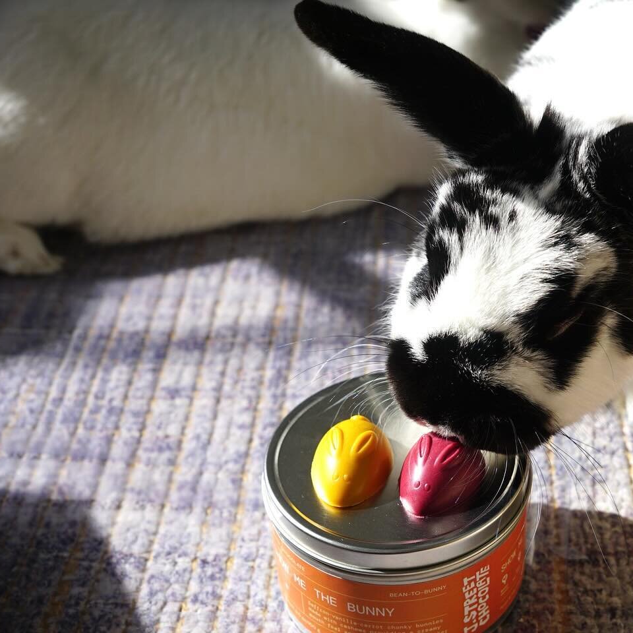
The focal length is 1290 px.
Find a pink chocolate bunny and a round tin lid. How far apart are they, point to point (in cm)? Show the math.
Pink chocolate bunny: pixel (440, 475), depth ≈ 48.2 cm
Round tin lid: pixel (382, 512), depth ≈ 48.5 cm
Offset across the image ≈ 2.6 cm
Depth offset = 48.5 - 48.2 = 0.3 cm
Distance = sqrt(offset across the image^2 + depth offset^2) = sqrt(2.6^2 + 0.3^2) = 2.6 cm
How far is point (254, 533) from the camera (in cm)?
57.5
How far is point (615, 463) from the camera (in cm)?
61.3
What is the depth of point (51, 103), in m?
0.706
